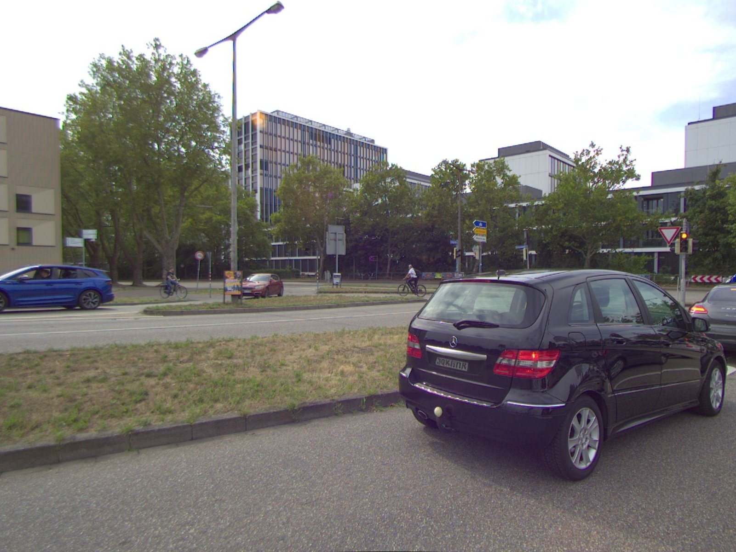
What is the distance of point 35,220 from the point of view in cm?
4176

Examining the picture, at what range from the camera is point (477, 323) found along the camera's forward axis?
353 centimetres

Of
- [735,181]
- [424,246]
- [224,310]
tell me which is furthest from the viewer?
[424,246]

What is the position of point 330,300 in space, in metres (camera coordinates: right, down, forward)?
(-1.50, 0.95, 18.64)

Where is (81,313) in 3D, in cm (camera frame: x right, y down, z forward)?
(-851, 106, 1397)

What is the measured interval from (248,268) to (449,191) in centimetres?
4081

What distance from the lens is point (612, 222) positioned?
3883 cm

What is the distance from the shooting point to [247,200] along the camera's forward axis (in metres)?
79.2

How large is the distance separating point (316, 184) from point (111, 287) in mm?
51063

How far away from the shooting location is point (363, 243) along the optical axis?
59.4m

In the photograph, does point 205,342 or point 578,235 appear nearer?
point 205,342

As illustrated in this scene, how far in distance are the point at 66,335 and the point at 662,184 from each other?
6365 centimetres

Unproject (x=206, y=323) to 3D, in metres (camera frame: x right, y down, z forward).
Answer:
(-3.87, 1.10, 11.12)

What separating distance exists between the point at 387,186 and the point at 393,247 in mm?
7189

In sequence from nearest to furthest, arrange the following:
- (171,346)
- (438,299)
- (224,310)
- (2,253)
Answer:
(438,299), (171,346), (224,310), (2,253)

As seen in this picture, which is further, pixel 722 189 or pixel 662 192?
pixel 662 192

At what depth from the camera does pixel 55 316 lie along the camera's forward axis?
1290 cm

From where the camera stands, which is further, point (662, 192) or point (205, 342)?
point (662, 192)

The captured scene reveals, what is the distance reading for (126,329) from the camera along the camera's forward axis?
9928 mm

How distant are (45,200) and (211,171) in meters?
14.4

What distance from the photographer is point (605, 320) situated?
3.80 m

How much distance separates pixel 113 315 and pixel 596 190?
39.0m

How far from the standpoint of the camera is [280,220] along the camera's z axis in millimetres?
64798
